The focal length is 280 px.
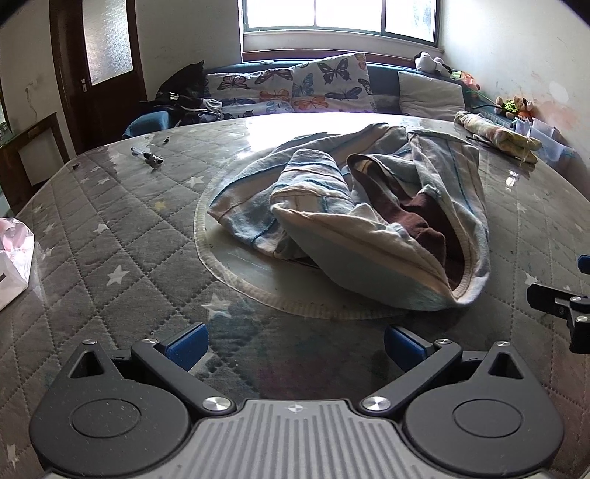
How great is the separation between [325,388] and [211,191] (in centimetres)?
24.6

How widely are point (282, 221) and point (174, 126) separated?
1.452m

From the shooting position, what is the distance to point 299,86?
61.80 inches

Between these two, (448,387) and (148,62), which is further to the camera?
(148,62)

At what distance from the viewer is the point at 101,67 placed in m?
1.537

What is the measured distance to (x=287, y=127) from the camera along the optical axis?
459 mm

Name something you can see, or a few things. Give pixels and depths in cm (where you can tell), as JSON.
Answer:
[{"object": "table", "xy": [122, 235], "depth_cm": 24.3}, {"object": "crumpled light-blue garment", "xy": [353, 213]}]

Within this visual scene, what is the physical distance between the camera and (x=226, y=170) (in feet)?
1.094

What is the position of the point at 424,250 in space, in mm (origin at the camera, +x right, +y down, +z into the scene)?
(78, -5, 157)

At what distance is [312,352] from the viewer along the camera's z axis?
0.158 meters

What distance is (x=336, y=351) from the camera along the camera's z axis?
0.158 metres

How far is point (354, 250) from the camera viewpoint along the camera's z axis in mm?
169

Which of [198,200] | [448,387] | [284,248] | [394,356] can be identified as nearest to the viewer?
[448,387]

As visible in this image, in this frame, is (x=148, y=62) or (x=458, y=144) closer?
(x=458, y=144)

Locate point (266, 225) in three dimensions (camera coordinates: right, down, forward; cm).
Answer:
(-2.8, -3.0, 24.4)

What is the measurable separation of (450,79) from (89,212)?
2523 millimetres

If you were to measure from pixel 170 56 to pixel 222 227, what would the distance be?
6.804 ft

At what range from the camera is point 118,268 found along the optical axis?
8.25 inches
